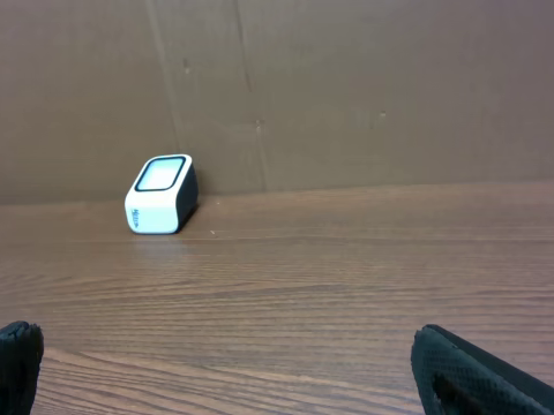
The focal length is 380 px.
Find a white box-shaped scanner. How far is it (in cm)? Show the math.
Position in the image: (164, 190)
Endpoints: (127, 194), (197, 194)
Apparent span = 197 − 127 = 70 px
Actual span ≈ 11.4 cm
Distance = focal length × actual span / apparent span = 380 × 11.4 / 70 = 61.9 cm
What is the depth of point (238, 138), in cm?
63.1
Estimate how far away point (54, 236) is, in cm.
64.3
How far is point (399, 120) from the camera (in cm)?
54.1
